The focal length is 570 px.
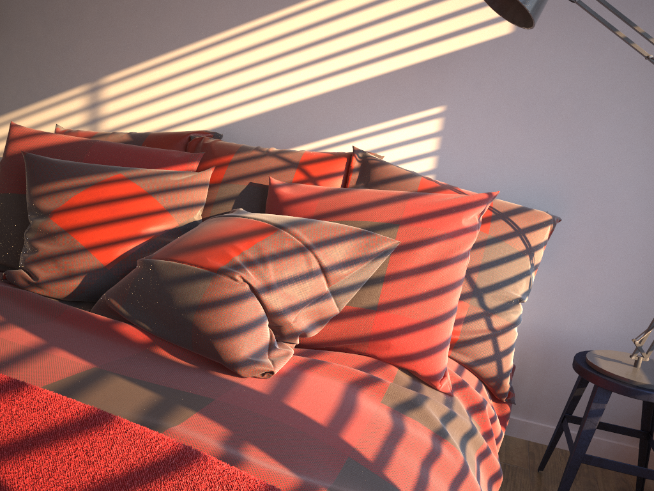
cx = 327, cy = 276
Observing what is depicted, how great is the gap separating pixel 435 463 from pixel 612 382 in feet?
2.36

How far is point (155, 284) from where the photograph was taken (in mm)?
1396

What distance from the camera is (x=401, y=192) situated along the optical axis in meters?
1.71

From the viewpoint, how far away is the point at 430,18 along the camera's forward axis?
2072 millimetres

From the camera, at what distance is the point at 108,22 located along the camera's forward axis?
2.48m

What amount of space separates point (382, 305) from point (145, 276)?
0.61 metres

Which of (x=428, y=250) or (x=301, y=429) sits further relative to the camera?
(x=428, y=250)

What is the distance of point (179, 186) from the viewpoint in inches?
73.9

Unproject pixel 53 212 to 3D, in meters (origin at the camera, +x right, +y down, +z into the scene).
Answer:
(-0.82, -0.19, 1.70)

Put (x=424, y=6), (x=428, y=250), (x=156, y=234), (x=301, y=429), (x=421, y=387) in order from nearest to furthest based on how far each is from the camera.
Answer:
(x=301, y=429) → (x=421, y=387) → (x=428, y=250) → (x=156, y=234) → (x=424, y=6)

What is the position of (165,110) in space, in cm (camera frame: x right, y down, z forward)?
(-71, -73, 247)

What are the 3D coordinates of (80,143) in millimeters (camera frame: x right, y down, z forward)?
(-888, -478, 2034)

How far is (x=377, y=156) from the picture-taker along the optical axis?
2.10m

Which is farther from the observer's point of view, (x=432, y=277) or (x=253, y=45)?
(x=253, y=45)

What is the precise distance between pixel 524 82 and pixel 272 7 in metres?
1.02

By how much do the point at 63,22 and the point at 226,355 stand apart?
83.1 inches

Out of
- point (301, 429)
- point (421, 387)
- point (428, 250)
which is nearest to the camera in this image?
point (301, 429)

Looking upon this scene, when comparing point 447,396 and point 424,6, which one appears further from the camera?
point 424,6

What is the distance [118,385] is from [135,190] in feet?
2.91

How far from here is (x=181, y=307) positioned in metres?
1.31

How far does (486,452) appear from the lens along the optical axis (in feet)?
4.62

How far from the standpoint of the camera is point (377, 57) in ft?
7.07

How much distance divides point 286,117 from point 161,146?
510 millimetres
